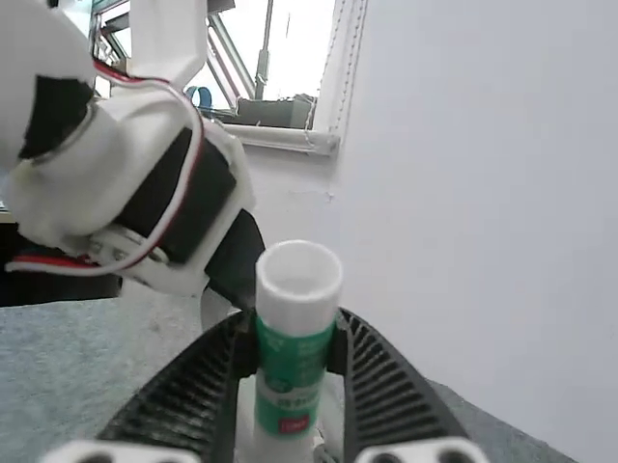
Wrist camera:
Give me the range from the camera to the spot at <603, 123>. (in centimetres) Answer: About 39.9 centimetres
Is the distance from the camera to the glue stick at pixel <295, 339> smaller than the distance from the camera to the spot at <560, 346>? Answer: Yes
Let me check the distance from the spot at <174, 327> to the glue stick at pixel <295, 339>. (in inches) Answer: About 15.5 inches
